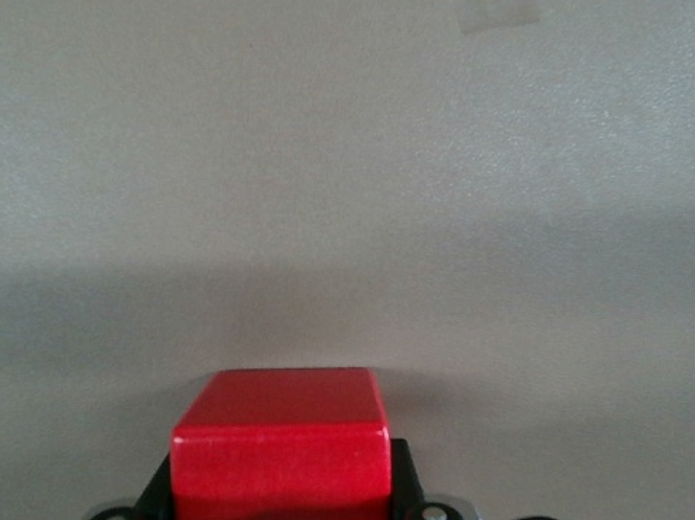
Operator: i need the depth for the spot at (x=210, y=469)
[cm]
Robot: 12.2 cm.
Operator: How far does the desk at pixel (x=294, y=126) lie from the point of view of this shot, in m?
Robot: 0.163 m.
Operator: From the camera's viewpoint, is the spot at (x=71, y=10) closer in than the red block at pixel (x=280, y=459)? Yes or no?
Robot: No.
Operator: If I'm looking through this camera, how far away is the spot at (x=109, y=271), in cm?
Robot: 16.3 cm.
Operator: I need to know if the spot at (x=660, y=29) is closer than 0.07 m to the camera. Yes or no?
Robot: No.
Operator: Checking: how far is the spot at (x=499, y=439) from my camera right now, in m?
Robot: 0.171 m.
